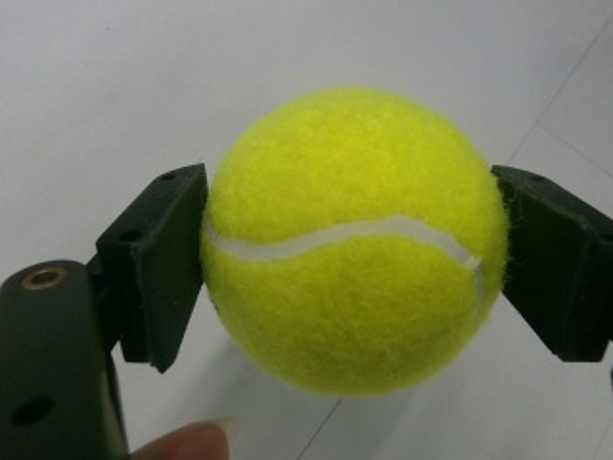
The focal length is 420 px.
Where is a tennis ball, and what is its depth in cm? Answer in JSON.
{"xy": [355, 225], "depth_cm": 7.8}
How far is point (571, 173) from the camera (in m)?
0.203
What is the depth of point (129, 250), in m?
0.072
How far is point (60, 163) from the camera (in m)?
0.169
